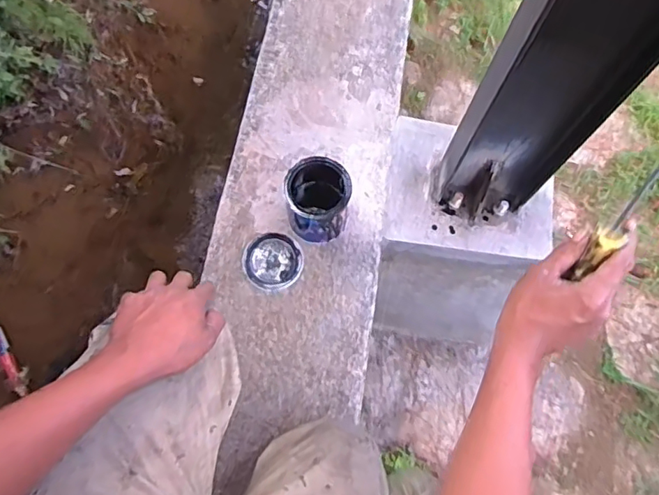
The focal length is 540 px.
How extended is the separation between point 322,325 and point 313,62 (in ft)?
1.762

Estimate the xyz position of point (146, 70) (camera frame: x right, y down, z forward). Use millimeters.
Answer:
(-657, -638, 1906)

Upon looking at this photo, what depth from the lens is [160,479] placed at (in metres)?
0.553

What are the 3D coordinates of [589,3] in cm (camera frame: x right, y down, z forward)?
(28.2, -26.6, 57.0)

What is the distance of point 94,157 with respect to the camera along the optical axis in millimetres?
1759

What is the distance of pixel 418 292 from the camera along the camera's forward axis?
4.073 ft

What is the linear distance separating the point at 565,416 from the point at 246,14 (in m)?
1.725

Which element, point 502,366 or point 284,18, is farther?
point 284,18

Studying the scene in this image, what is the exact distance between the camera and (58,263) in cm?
168.4

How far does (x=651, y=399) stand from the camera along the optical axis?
153.7cm

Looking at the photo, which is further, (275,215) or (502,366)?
(275,215)

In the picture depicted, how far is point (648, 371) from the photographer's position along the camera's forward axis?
155.8 centimetres

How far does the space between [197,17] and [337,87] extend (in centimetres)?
120.4

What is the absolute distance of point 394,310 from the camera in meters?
1.349

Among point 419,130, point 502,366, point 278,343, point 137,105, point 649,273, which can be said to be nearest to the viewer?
point 502,366

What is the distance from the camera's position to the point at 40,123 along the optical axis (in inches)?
71.00

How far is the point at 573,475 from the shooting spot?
1491 mm

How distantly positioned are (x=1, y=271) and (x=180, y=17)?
3.603 feet

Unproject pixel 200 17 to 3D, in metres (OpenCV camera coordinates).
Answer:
(-0.493, -0.882, 2.007)

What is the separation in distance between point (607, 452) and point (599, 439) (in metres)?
0.035

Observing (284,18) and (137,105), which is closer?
(284,18)

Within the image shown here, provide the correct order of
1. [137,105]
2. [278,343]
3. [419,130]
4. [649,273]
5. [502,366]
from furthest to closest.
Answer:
1. [137,105]
2. [649,273]
3. [419,130]
4. [278,343]
5. [502,366]

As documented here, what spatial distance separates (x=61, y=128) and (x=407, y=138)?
1.300m
